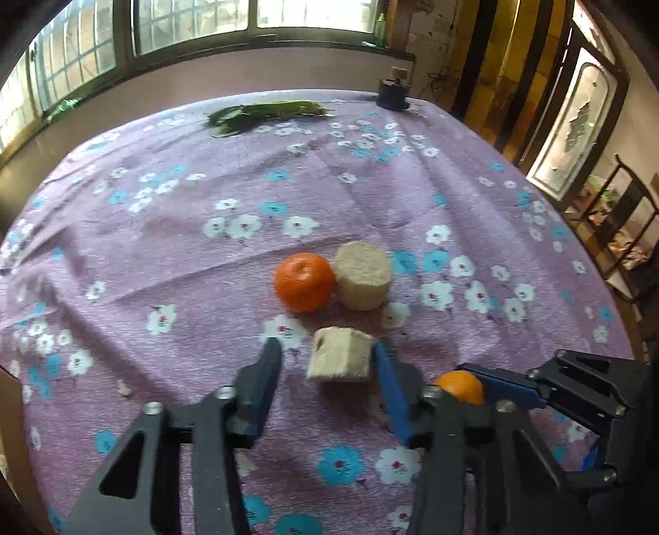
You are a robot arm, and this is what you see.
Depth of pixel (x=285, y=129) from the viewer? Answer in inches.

11.6 in

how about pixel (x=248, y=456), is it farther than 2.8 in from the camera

Yep

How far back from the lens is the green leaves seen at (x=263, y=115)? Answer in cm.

30.7 cm

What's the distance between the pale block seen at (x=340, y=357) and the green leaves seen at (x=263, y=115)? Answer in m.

0.355 m

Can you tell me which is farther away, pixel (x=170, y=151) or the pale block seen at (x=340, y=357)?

Pixel (x=170, y=151)

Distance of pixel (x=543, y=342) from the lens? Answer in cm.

14.4 cm

